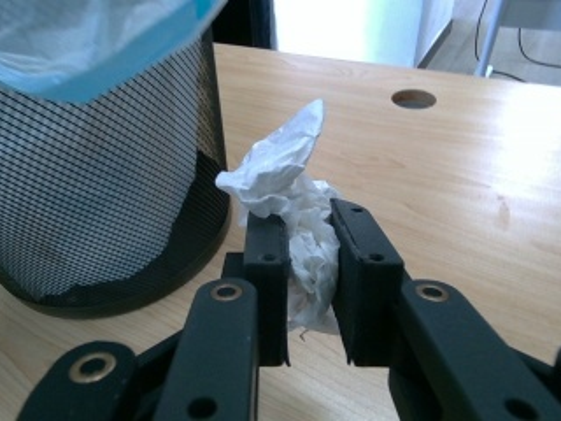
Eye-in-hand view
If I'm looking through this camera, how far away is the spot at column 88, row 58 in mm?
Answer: About 123 mm
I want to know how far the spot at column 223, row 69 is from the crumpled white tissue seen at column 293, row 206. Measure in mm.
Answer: About 498 mm
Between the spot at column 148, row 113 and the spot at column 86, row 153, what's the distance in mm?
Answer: About 38 mm
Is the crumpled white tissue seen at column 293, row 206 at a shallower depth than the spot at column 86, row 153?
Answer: Yes
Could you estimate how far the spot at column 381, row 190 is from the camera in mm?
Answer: About 325 mm
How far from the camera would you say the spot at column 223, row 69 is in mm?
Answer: About 549 mm
